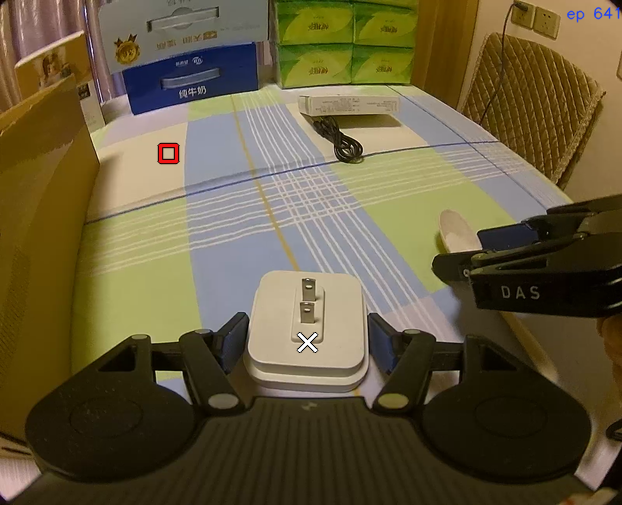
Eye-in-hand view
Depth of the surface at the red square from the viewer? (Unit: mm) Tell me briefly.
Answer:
Estimated at 306 millimetres.
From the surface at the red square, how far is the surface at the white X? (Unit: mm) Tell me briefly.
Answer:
About 291 millimetres apart.
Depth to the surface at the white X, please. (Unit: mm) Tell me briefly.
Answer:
Approximately 125 millimetres.
